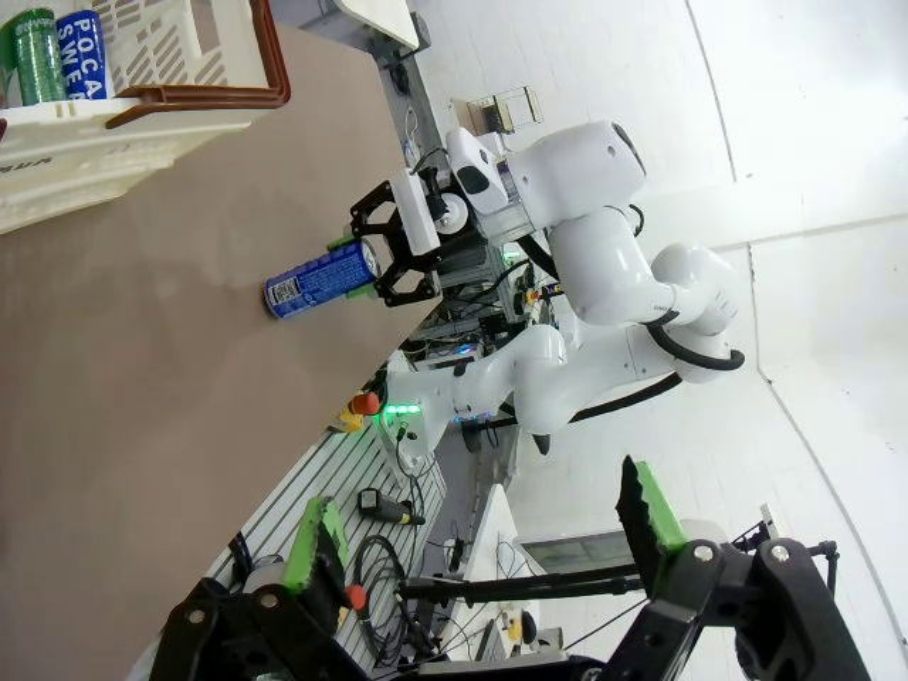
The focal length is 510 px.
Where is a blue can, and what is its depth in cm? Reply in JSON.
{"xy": [345, 268], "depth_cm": 55.0}
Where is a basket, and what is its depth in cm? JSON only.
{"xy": [175, 109], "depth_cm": 22.2}
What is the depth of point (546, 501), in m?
3.825
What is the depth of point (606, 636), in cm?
231.3
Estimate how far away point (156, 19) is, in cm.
30.8
